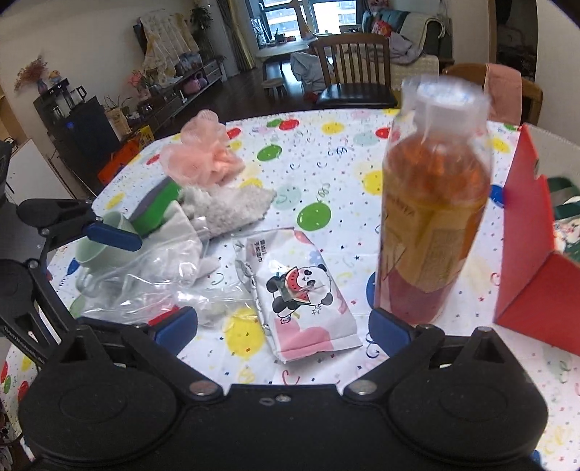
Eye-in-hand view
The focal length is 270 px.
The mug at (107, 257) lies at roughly 267 mm from the camera.
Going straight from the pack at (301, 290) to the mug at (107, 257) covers 227 mm.
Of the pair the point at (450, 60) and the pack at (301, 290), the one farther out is the point at (450, 60).
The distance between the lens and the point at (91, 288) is 265 mm.
